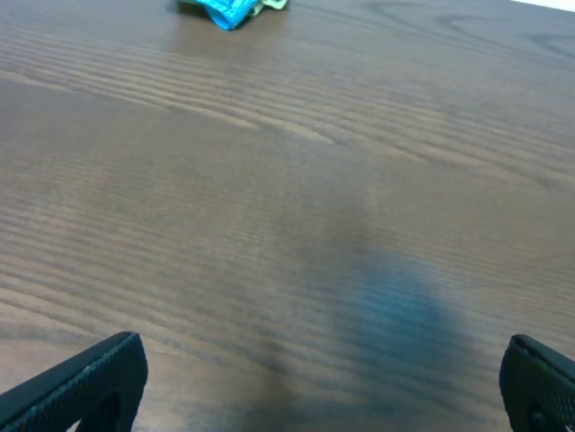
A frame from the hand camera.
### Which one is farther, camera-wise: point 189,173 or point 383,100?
point 383,100

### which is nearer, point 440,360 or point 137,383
point 137,383

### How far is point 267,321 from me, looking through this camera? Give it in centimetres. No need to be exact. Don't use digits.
twenty-one centimetres

